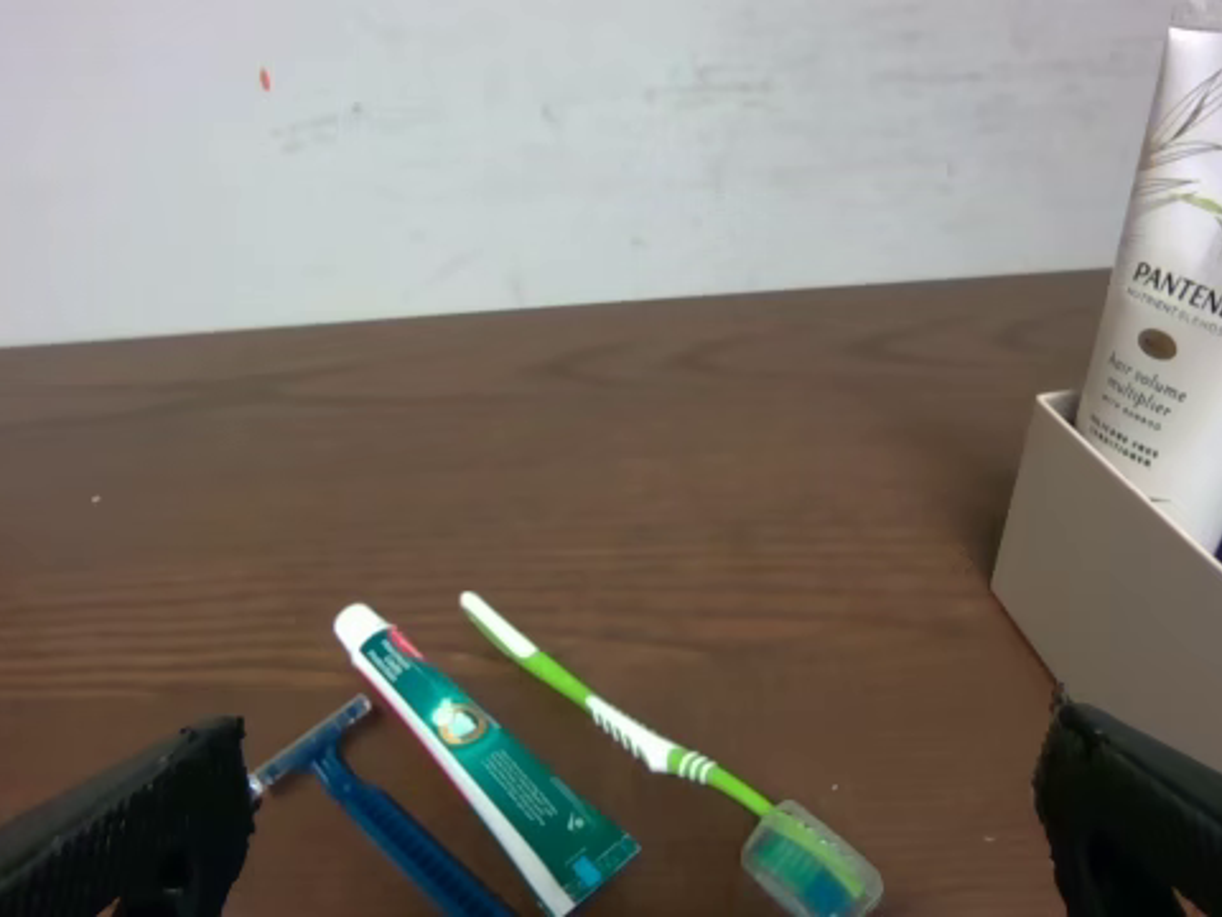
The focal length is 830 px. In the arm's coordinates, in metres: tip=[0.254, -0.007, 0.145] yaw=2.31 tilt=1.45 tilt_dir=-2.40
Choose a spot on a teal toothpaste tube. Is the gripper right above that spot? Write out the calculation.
Teal toothpaste tube: at (566, 849)
Spot straight below the gripper: below the picture
Offset right in the picture ≈ -0.022 m
Offset up in the picture ≈ 0.083 m
Picture right, in the arm's axes = (cos(yaw), sin(yaw)) = (cos(2.31), sin(2.31)) = (-0.674, 0.739)
Picture up, in the arm's axes = (-sin(yaw), cos(yaw)) = (-0.739, -0.674)
Move = offset right × picture right + offset up × picture up = -0.022 × (-0.674, 0.739) + 0.083 × (-0.739, -0.674) = (-0.047, -0.072) m
Goal = tip + move = (0.254, -0.007) + (-0.047, -0.072) = (0.207, -0.079) m
Length of the move = √((-0.047)² + (-0.072)²) = 0.086 m
Lined up (within 0.02 m)? 0.086 ≥ 0.02, so no
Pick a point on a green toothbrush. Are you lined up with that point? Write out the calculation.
Green toothbrush: at (810, 869)
Spot straight below the gripper: below the picture
Offset right in the picture ≈ 0.050 m
Offset up in the picture ≈ 0.072 m
Picture right, in the arm's axes = (cos(yaw), sin(yaw)) = (cos(2.31), sin(2.31)) = (-0.674, 0.739)
Picture up, in the arm's axes = (-sin(yaw), cos(yaw)) = (-0.739, -0.674)
Move = offset right × picture right + offset up × picture up = 0.050 × (-0.674, 0.739) + 0.072 × (-0.739, -0.674) = (-0.087, -0.012) m
Goal = tip + move = (0.254, -0.007) + (-0.087, -0.012) = (0.167, -0.019) m
Length of the move = √((-0.087)² + (-0.012)²) = 0.088 m
Lined up (within 0.02 m)? 0.088 ≥ 0.02, so no
